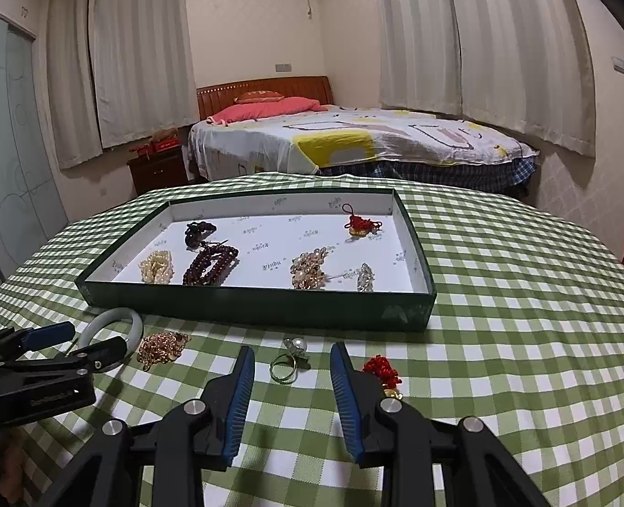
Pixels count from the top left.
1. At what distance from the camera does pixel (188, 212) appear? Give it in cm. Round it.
Estimated at 39 cm.
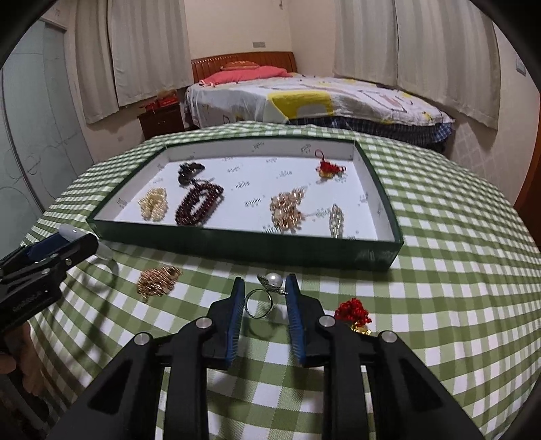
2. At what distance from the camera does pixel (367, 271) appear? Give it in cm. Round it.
Estimated at 15 cm.
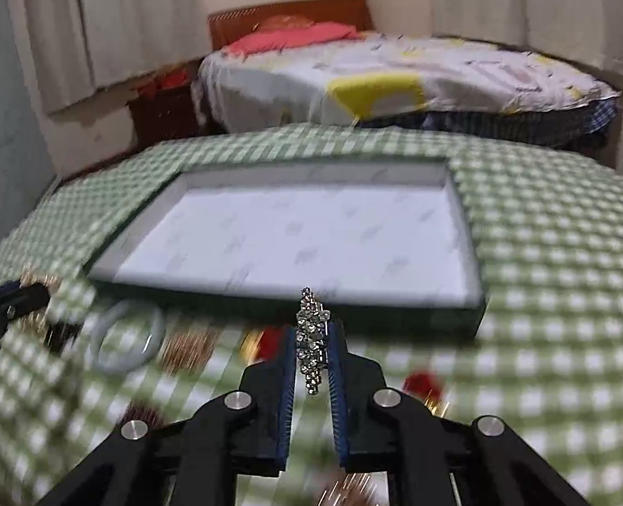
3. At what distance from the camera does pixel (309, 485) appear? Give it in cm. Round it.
Estimated at 14 cm.
